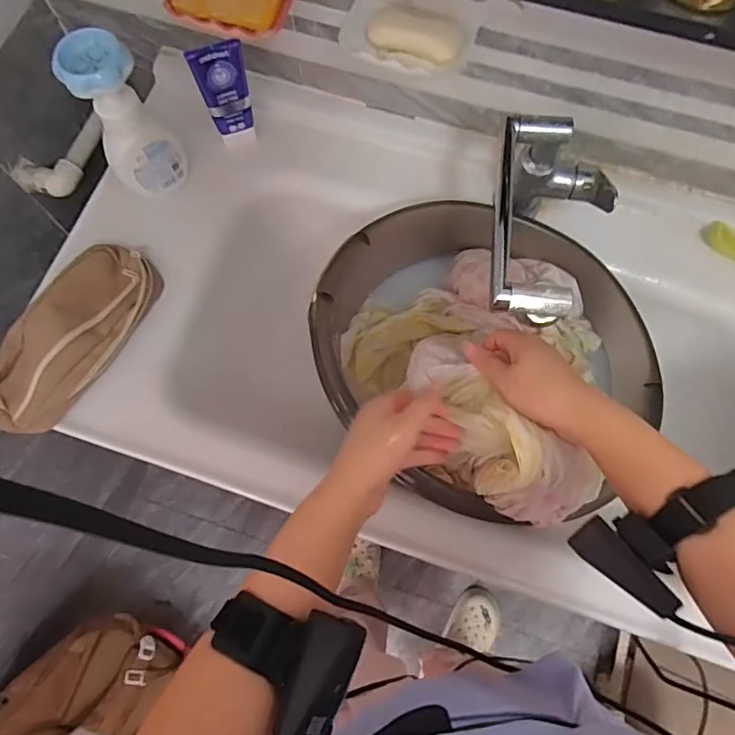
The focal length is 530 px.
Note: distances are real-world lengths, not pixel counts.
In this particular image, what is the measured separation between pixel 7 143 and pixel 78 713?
102.6 centimetres

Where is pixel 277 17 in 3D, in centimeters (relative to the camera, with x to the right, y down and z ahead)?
(-9.2, -35.7, 54.2)

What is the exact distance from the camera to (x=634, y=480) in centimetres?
35.6

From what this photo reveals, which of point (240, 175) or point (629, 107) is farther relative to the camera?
point (240, 175)

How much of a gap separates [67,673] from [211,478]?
834mm

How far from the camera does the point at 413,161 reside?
695mm

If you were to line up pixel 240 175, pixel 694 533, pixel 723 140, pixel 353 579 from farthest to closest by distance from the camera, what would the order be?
pixel 353 579
pixel 240 175
pixel 723 140
pixel 694 533

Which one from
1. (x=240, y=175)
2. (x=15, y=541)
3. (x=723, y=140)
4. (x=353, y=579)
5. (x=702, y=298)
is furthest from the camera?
(x=353, y=579)

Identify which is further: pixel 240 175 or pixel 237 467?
pixel 240 175

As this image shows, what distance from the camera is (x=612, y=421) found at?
1.222 feet

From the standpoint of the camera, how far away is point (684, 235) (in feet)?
2.112

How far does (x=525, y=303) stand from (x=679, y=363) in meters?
0.291

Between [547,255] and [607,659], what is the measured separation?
107.2 cm

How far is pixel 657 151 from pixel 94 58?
1.988 feet

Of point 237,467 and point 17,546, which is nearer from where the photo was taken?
point 237,467

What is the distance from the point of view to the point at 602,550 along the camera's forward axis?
35.2 cm

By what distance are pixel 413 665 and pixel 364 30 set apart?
4.116 ft

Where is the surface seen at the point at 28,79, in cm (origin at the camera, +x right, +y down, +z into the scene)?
(-46.0, -39.1, 72.2)

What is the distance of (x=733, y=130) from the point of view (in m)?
0.550

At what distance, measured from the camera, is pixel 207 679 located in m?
0.311

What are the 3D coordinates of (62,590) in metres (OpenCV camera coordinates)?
(-0.731, 0.533, 1.272)

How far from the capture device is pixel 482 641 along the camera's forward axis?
1.227 m

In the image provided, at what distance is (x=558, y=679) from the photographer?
44.3 cm
